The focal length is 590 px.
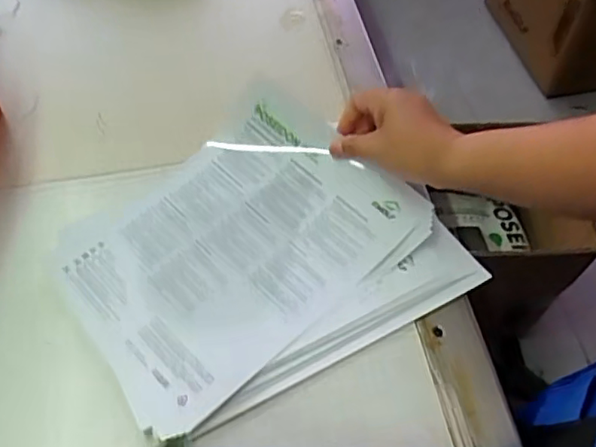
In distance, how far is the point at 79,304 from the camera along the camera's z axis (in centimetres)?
49.2

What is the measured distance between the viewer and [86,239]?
52.5 cm

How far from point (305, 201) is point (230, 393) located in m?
0.190

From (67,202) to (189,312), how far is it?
166mm

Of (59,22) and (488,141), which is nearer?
(488,141)

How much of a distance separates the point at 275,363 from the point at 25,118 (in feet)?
1.344

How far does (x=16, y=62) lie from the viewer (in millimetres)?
747

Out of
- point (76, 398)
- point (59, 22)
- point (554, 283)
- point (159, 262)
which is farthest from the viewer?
point (554, 283)

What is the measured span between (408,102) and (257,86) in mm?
362

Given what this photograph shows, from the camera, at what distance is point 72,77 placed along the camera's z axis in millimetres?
799

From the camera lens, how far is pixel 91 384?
0.455m

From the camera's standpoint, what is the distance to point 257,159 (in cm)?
56.6

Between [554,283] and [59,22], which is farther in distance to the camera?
[554,283]

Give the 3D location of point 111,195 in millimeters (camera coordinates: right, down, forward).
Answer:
(-178, -27, 554)

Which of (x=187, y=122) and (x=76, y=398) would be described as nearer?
(x=76, y=398)

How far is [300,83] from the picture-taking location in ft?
2.705

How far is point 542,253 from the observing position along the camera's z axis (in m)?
1.124

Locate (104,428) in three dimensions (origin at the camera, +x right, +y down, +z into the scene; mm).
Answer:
(-148, 156, 434)

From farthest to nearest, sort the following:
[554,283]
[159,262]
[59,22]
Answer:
[554,283] > [59,22] > [159,262]

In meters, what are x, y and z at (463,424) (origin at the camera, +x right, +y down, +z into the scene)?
(0.122, 0.150, 0.450)

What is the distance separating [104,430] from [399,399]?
0.747 ft

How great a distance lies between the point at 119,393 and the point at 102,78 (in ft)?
1.667

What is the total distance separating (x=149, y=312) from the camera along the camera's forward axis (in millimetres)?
489
